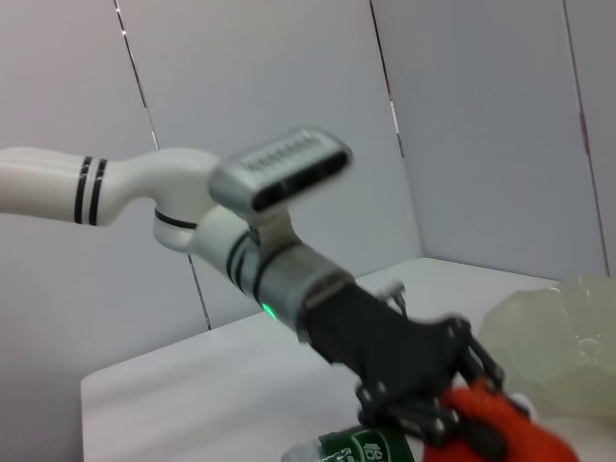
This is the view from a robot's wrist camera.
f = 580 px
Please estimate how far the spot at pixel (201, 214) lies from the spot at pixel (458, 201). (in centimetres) About 51.3 cm.
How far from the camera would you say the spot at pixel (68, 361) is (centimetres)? Somewhere near 86.1 cm.
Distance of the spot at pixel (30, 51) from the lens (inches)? It's about 31.5 in away.
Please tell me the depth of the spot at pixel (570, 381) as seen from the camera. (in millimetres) The spot at pixel (570, 381) sits about 425 mm away.
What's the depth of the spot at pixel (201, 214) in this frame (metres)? 0.529 m, roughly.
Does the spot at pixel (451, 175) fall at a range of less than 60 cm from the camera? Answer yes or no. no
